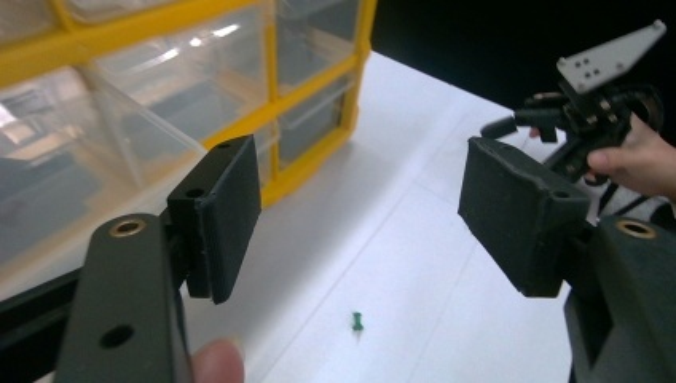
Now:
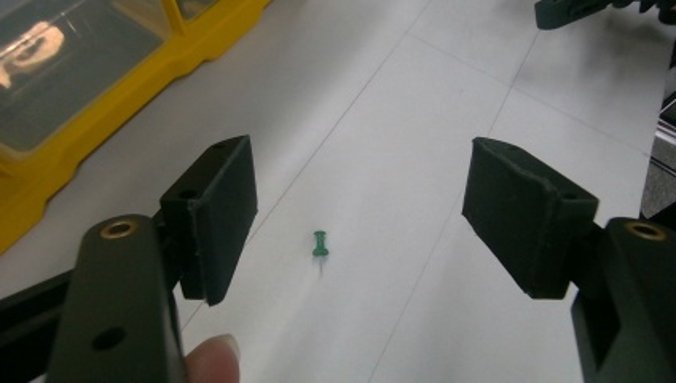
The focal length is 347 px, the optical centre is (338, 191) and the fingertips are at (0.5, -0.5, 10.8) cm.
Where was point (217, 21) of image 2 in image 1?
[296, 172]
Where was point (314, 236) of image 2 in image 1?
[353, 316]
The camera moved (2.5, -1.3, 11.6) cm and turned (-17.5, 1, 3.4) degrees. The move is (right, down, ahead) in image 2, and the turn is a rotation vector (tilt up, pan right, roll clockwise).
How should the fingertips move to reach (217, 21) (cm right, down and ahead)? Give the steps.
Same point in image 1: (296, 172)
Lens distortion: small
With the camera's turn undone = (296, 172) rotated by (17.5, -1, -3.4) degrees = (282, 63)
Shift in x = 282 - 217 = 65 px
Pixels from centre = 282 - 338 = -56 px
Depth = (focal length · move right - pixels from centre · move ahead) / shift = (347 · 2.5 - (-56) · 11.6) / 65 = (867.5 - (-649.6)) / 65 = 1517.1 / 65 = 23.3 cm
Right of the camera = (x - centre x) · depth / focal length = (217 - 338) · 23.3 / 347 = -8.1 cm
Down from the camera = (y - centre y) · depth / focal length = (21 - 191) · 23.3 / 347 = -11.4 cm
From the fingertips = (right, down, depth) - fingertips = (-8.1, -11.4, 23.3) - (0.5, -0.5, 10.8) = (-8.6, -10.9, 12.5) cm
Would the fingertips close on that exact spot? no
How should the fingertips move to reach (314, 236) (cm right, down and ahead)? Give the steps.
Same point in image 1: (353, 316)
Lens distortion: small
With the camera's turn undone = (353, 316) rotated by (17.5, -1, -3.4) degrees = (350, 204)
Shift in x = 350 - 314 = 36 px
Pixels from centre = 350 - 338 = 12 px
Depth = (focal length · move right - pixels from centre · move ahead) / shift = (347 · 2.5 - 12 · 11.6) / 36 = (867.5 - 139.2) / 36 = 728.3 / 36 = 20.2 cm
Right of the camera = (x - centre x) · depth / focal length = (314 - 338) · 20.2 / 347 = -1.4 cm
Down from the camera = (y - centre y) · depth / focal length = (236 - 191) · 20.2 / 347 = 2.6 cm
From the fingertips = (right, down, depth) - fingertips = (-1.4, 2.6, 20.2) - (0.5, -0.5, 10.8) = (-1.9, 3.1, 9.4) cm
Would the fingertips close on that exact spot? no
